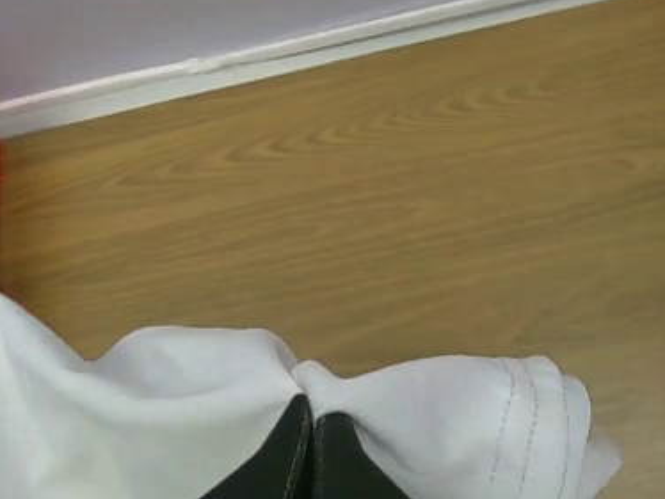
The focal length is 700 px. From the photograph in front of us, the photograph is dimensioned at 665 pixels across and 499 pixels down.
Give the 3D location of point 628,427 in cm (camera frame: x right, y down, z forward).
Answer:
(18.3, 10.9, 41.7)

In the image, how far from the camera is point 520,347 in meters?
0.449

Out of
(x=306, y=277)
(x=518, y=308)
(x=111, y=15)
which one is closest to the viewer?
(x=518, y=308)

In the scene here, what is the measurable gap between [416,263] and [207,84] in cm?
23.5

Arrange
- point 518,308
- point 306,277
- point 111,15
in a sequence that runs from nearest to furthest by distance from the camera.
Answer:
point 518,308 < point 306,277 < point 111,15

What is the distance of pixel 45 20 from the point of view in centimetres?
54.6

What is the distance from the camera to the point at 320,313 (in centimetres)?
48.8

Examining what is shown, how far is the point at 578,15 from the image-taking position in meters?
0.527

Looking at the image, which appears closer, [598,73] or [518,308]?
[518,308]

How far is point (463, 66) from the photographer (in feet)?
1.748

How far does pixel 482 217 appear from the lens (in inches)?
19.17

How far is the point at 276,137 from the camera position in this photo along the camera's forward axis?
21.56 inches

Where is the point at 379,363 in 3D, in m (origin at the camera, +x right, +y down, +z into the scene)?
(0.032, 0.077, 0.466)

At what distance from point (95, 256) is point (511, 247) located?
314mm

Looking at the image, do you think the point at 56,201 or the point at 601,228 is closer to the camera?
the point at 601,228

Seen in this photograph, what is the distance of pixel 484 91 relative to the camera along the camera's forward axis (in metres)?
0.522

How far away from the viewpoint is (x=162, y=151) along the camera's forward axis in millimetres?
567

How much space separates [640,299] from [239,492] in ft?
1.347

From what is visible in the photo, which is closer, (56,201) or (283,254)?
(283,254)

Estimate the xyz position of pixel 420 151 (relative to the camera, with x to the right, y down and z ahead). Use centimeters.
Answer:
(6.4, -7.0, 51.6)

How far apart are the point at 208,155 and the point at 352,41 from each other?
14.3 cm

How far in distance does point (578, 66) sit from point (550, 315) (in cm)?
18.7

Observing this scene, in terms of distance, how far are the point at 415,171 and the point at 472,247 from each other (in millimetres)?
72
